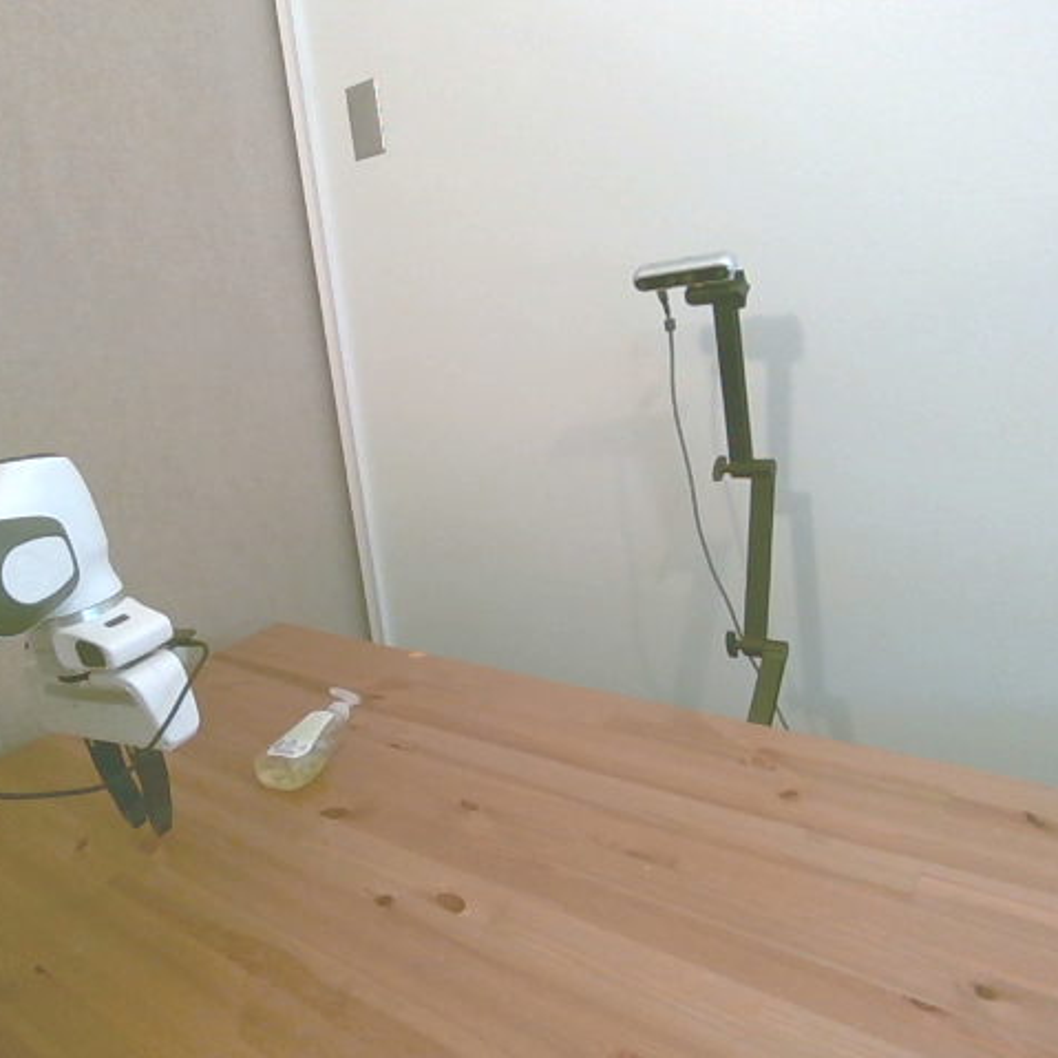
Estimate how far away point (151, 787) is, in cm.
77.0
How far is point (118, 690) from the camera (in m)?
0.728
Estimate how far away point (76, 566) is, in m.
0.688
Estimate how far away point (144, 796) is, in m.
0.770
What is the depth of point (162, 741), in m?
0.708
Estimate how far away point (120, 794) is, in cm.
79.4
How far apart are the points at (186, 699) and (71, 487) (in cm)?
19.8
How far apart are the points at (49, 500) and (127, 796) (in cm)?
28.6
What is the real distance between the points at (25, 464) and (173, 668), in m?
0.201
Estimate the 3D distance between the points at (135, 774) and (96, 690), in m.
0.084
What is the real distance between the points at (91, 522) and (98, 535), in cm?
1.3
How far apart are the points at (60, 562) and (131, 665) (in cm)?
10.0
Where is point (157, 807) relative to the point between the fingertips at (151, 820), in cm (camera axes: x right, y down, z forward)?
1.2, -1.9, -2.1
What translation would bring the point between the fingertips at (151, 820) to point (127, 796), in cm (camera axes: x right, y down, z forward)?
-2.1, -2.4, -0.4
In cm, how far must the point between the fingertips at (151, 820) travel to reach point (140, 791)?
4.5
